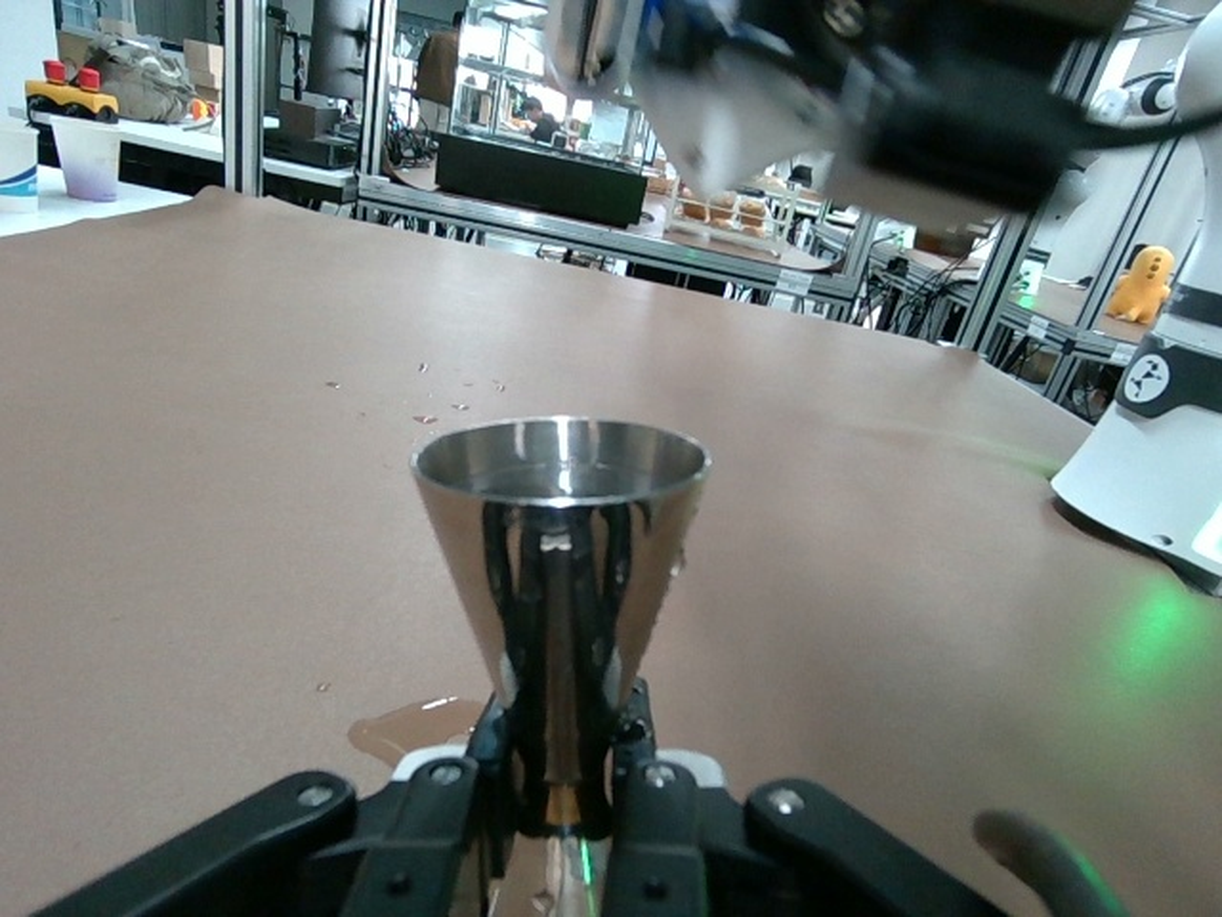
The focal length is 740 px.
If this photo were flipped top-to-bottom, would the jigger at [558, 514] appear to the right or left of the cup at [86, 144]?
right
Suppose I flip the picture like a mirror. Where does the cup at [86, 144] land relative to the jigger at [558, 514]: left or right?
right
If you pan a magnifier downward starting at the photo's top edge, which of the jigger at [558, 514] or the cup at [86, 144] does it pass over first?
the cup
Suppose both were swapped for identical balls at the same spots. Which ball would appear tinier, the jigger at [558, 514] or the cup at [86, 144]?
the cup
